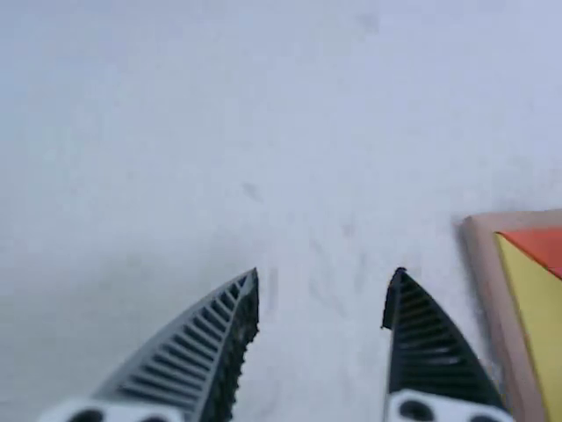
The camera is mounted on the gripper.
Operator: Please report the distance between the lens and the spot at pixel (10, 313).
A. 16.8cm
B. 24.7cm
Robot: A.
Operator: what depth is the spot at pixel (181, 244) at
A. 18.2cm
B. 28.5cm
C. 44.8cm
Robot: A.
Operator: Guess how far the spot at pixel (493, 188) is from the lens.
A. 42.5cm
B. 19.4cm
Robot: B.
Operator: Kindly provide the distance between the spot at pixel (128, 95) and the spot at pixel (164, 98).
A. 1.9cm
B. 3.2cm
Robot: A.
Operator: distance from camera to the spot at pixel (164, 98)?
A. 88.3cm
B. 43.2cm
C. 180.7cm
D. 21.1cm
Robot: D.
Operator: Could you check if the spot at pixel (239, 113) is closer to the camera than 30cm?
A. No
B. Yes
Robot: B.
